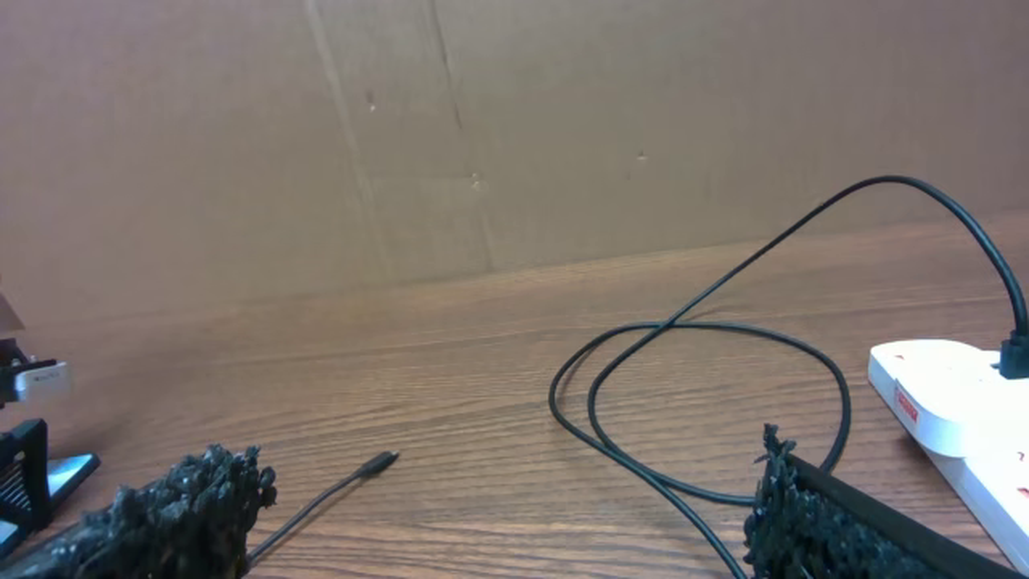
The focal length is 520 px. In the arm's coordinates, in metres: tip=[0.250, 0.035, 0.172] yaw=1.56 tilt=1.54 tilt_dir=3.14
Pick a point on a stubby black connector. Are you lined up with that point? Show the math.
Stubby black connector: pixel (1016, 346)
Where the gripper would land if lowered vertically: below the picture
Offset right in the picture ≈ 0.240 m
Offset up in the picture ≈ 0.158 m
Picture right, in the arm's axes = (cos(yaw), sin(yaw)) = (cos(1.56), sin(1.56)) = (0.011, 1.000)
Picture up, in the arm's axes = (-sin(yaw), cos(yaw)) = (-1.000, 0.011)
Move = offset right × picture right + offset up × picture up = 0.240 × (0.011, 1.000) + 0.158 × (-1.000, 0.011) = (-0.155, 0.242) m
Target = tip + move = (0.250, 0.035) + (-0.155, 0.242) = (0.095, 0.277) m
Distance to move = √((-0.155)² + 0.242²) = 0.287 m
Lined up (within 0.02 m)? 0.287 ≥ 0.02, so no
